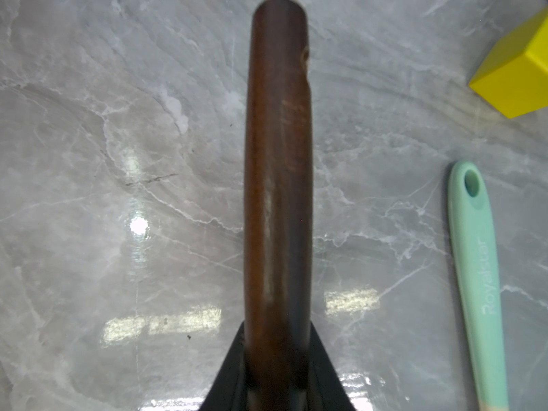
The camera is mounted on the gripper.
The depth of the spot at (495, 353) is 113 millimeters.
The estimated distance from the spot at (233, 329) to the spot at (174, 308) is 33 millimeters.
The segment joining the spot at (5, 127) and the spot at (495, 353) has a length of 274 millimeters.
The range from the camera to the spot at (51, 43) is 123 millimeters.
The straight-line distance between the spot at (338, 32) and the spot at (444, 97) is 66 millimeters.
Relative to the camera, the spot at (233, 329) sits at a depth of 124 millimeters.
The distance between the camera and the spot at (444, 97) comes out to 123 millimeters.
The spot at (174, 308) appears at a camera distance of 124 millimeters.
